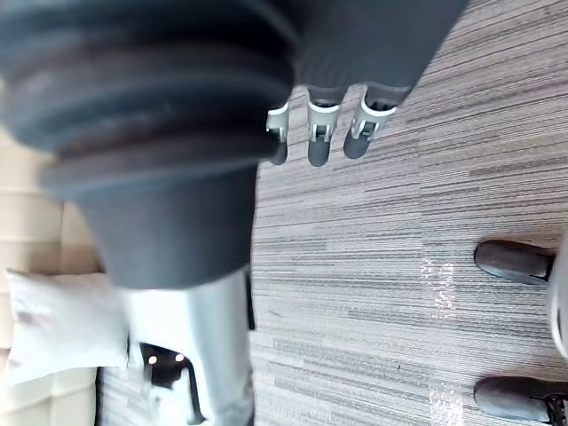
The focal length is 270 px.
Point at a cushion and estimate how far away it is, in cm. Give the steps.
Position in the image: (69, 324)
Endpoints: (65, 369), (67, 275)
Apparent size = sqrt((67 - 65)**2 + (369 - 275)**2) = 94 px
Physical size ~ 35.9 cm
Depth = focal length * physical size / apparent size = 270 * 35.9 / 94 = 103.1 cm
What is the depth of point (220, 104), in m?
0.053
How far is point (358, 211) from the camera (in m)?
0.640
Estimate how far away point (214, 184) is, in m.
0.061
